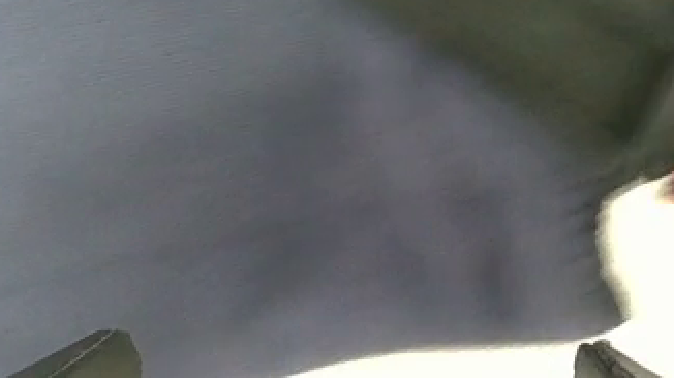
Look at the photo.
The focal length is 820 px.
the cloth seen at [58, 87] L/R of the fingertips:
left
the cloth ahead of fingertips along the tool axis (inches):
2.2
